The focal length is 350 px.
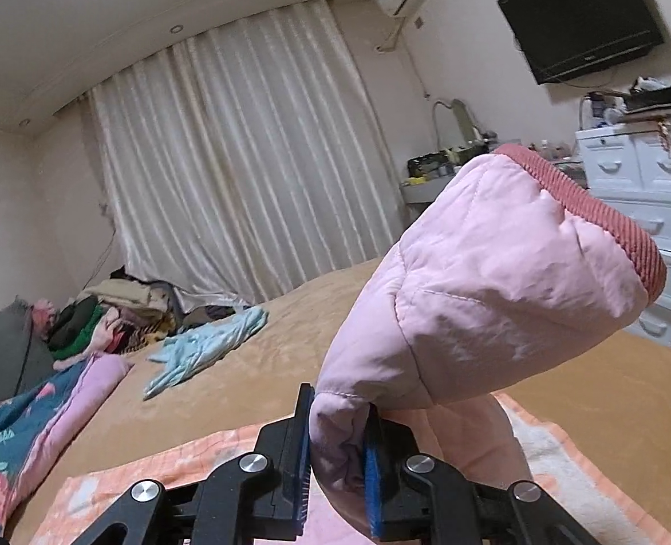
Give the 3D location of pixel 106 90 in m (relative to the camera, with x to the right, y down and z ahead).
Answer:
(-1.945, -1.630, 2.259)

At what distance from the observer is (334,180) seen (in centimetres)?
270.4

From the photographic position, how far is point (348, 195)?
107.80 inches

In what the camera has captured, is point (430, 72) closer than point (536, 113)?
No

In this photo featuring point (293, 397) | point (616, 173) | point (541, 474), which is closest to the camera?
point (541, 474)

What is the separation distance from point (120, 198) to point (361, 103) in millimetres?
2082

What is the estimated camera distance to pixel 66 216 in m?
2.469

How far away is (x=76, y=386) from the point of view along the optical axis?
42.19 inches

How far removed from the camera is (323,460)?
8.3 centimetres

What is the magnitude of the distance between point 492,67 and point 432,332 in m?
2.222

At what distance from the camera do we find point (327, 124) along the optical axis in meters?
2.623

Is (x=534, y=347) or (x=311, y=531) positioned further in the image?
(x=311, y=531)

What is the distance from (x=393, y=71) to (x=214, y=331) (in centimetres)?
262.8

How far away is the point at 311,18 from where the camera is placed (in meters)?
2.439

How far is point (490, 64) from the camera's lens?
5.514ft

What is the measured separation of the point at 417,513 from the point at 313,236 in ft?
8.912

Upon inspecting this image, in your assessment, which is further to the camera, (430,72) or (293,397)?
(430,72)

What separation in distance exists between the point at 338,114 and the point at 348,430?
285.8 centimetres

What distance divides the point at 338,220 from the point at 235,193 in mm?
834

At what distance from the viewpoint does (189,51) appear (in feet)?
7.663

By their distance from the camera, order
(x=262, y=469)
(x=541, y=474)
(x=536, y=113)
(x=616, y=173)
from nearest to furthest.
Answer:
(x=262, y=469) < (x=541, y=474) < (x=616, y=173) < (x=536, y=113)

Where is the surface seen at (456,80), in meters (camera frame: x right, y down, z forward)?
(0.840, -1.375, 2.112)

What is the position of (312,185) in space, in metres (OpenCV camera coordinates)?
(-0.179, -0.678, 2.684)
